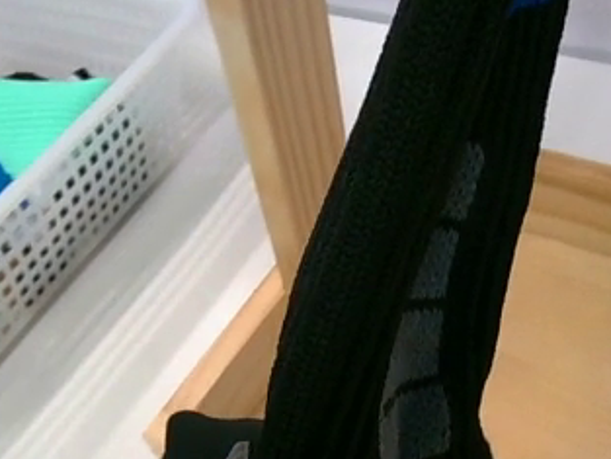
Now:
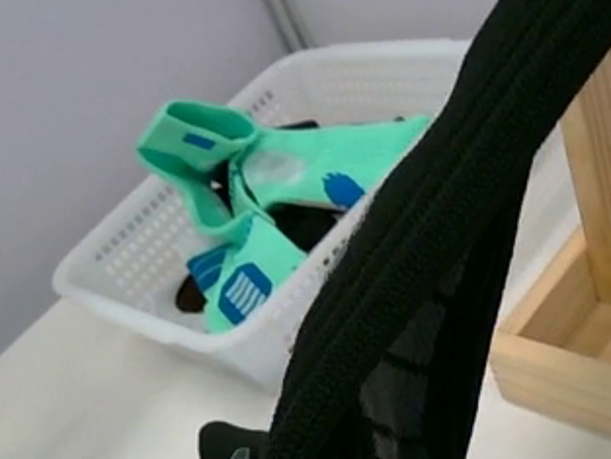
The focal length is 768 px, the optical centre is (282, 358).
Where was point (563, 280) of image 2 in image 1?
[253, 337]
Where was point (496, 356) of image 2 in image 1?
[160, 445]
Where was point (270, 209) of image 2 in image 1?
out of view
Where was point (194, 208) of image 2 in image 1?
out of view
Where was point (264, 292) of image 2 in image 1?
out of view
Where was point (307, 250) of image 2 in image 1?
out of view
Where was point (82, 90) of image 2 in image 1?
out of view
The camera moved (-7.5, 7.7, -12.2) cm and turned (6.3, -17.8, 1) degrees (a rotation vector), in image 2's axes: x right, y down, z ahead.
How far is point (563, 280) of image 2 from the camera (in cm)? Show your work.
In image 1: (253, 337)
Lens distortion: small
Corrected for the turn = (253, 337) rotated by (-6.3, 17.8, -1) degrees = (498, 421)
Disparity in y = 421 - 280 = 141 px
Pixels from centre = 421 - 358 = 63 px
Depth = (focal length * move down - pixels from centre * move ahead) / disparity = (768 * 7.7 - 63 * (-12.2)) / 141 = (5913.6 - (-768.6)) / 141 = 6682.2 / 141 = 47.4 cm
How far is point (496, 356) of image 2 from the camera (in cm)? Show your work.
In image 1: (160, 445)
Lens distortion: small
Corrected for the turn = (160, 445) rotated by (-6.3, 17.8, -1) degrees = (403, 533)
Disparity in y = 533 - 356 = 177 px
Pixels from centre = 533 - 358 = 175 px
Depth = (focal length * move down - pixels from centre * move ahead) / disparity = (768 * 7.7 - 175 * (-12.2)) / 177 = (5913.6 - (-2135)) / 177 = 8048.6 / 177 = 45.5 cm
